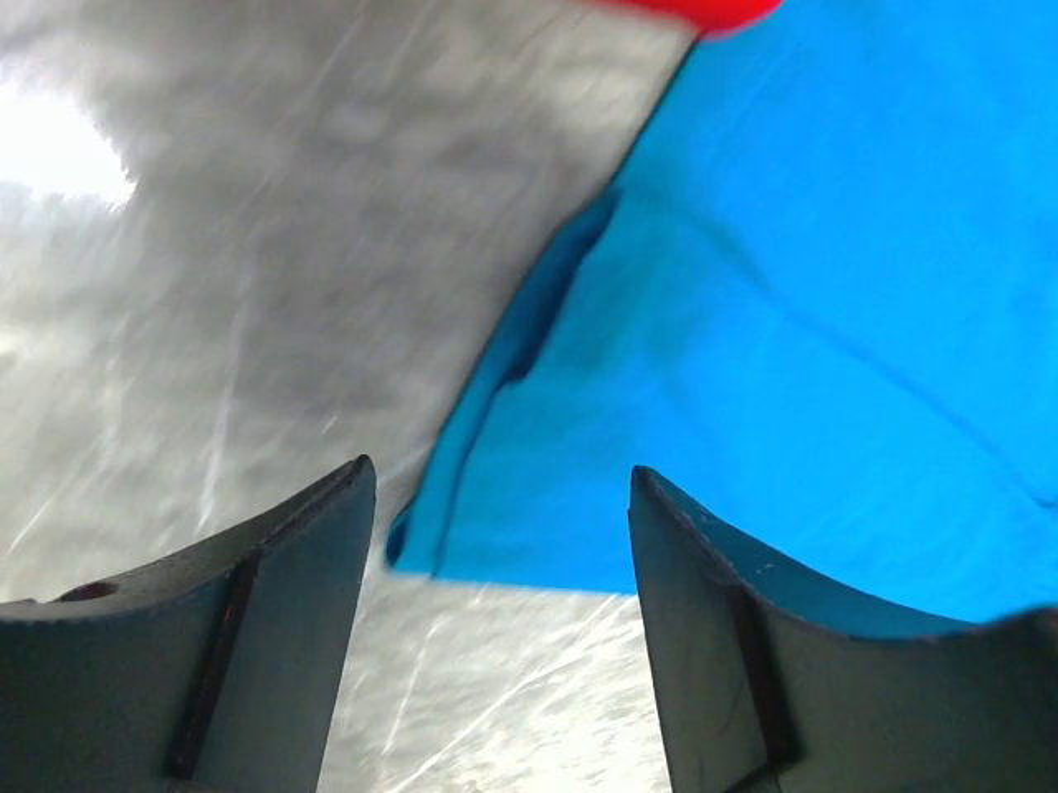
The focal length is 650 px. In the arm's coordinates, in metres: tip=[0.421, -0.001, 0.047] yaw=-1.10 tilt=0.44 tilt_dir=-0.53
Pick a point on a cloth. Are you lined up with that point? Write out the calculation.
Cloth: pixel (795, 318)
Spot straight below the gripper: (459, 394)
Offset right in the picture ≈ 0.109 m
Offset up in the picture ≈ 0.003 m
Picture right, in the arm's axes = (cos(yaw), sin(yaw)) = (cos(-1.10), sin(-1.10)) = (0.454, -0.891)
Picture up, in the arm's axes = (-sin(yaw), cos(yaw)) = (0.891, 0.454)
Move = offset right × picture right + offset up × picture up = 0.109 × (0.454, -0.891) + 0.003 × (0.891, 0.454) = (0.052, -0.096) m
Target = tip + move = (0.421, -0.001) + (0.052, -0.096) = (0.473, -0.097) m
Length of the move = √(0.052² + (-0.096)²) = 0.109 m
Lined up (within 0.02 m)? 0.109 ≥ 0.02, so no
